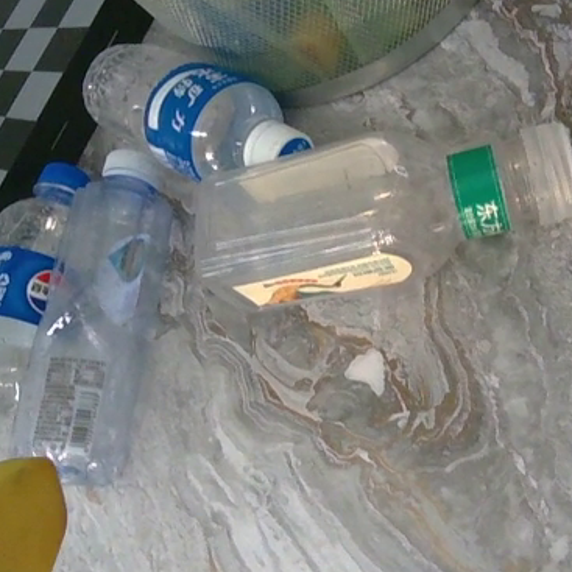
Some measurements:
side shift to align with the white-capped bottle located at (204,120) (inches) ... 3.0 left
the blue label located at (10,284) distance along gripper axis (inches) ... 9.0
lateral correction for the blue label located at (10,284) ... left
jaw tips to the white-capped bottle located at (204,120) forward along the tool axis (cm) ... 23.4
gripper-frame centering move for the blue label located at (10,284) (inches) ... 7.6 left, then 3.4 down
